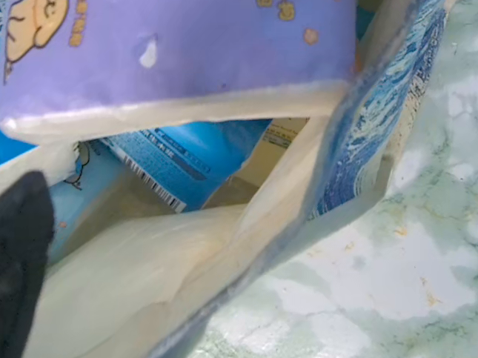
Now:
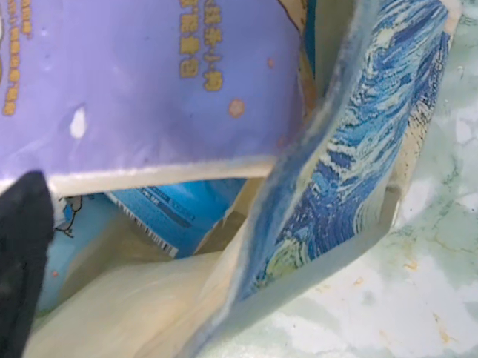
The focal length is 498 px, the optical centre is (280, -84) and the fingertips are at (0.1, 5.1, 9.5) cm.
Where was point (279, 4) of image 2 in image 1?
out of view
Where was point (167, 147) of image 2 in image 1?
[246, 72]
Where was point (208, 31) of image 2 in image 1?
out of view
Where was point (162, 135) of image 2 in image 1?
[241, 60]
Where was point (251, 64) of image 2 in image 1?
out of view
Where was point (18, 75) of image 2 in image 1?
[86, 7]
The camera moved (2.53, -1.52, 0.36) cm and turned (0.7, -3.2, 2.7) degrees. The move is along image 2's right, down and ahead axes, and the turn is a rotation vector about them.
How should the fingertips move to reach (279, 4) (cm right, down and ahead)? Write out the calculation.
In image 1: out of view, so can't triangulate
Depth ≈ 13.1 cm
Right of the camera = (x - centre x) * depth / focal length = (279 - 280) * 13.1 / 498 = 0.0 cm
Down from the camera = (y - centre y) * depth / focal length = (4 - (-84)) * 13.1 / 498 = 2.3 cm
From the fingertips = (right, down, depth) - fingertips = (0.0, 2.3, 13.1) - (0.1, 5.1, 9.5) = (-0.1, -2.8, 3.6) cm
Is that point where the fingertips would close? no
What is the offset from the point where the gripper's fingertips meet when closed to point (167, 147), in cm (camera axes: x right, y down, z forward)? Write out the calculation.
In image 1: (246, 72)
Lens distortion: small
Without the rotation = (246, 72) rotated by (-0.7, 3.2, -2.7) degrees = (281, 79)
Disparity in x = 281 - 167 = 114 px
Pixels from centre = 281 - 280 = 1 px
Depth = (focal length * move right - pixels from centre * move ahead) / disparity = (498 * 2.53 - 1 * 0.36) / 114 = (1259.94 - 0.36) / 114 = 1259.58 / 114 = 11.0 cm
Right of the camera ≈ -2.5 cm
Down from the camera ≈ 4.8 cm
From the fingertips = (right, down, depth) - fingertips = (-2.5, 4.8, 11.0) - (0.1, 5.1, 9.5) = (-2.6, -0.3, 1.5) cm
Is that point where the fingertips would close? maybe
